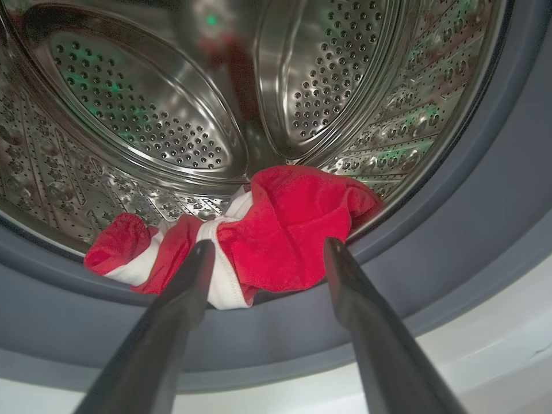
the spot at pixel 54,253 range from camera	199mm
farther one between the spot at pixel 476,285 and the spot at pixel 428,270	The spot at pixel 428,270
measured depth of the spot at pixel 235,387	179mm
